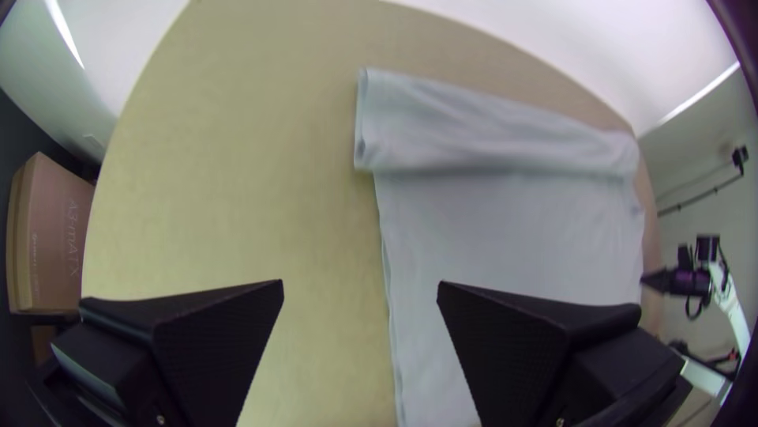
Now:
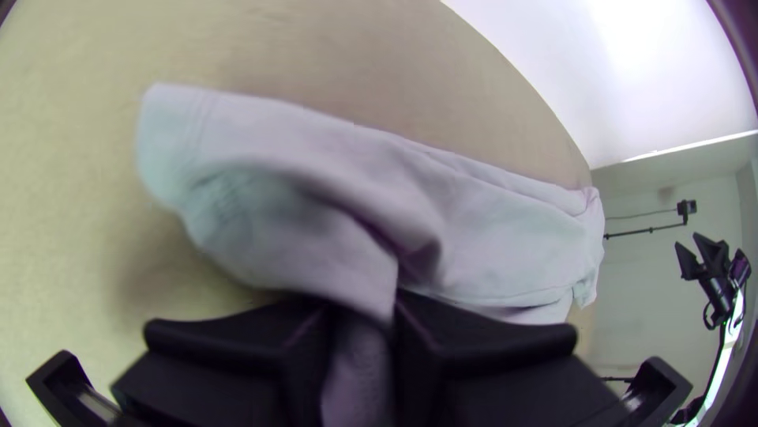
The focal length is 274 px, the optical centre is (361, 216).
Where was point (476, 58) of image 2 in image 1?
[481, 53]
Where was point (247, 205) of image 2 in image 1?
[381, 103]
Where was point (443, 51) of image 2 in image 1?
[456, 53]
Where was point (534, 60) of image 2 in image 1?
[535, 46]
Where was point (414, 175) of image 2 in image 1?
[443, 100]
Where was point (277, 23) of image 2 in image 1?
[377, 52]
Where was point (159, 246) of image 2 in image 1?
[351, 114]
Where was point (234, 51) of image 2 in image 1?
[364, 63]
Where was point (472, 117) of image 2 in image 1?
[478, 81]
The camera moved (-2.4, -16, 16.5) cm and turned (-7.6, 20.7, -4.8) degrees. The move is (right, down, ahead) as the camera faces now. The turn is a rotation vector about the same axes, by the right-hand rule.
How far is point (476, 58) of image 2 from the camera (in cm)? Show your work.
Same point in image 1: (481, 53)
Lens distortion: too large to triangulate
Depth ~ 22.0 cm
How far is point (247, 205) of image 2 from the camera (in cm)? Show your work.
Same point in image 1: (381, 103)
Lens distortion: too large to triangulate
Depth ~ 9.3 cm
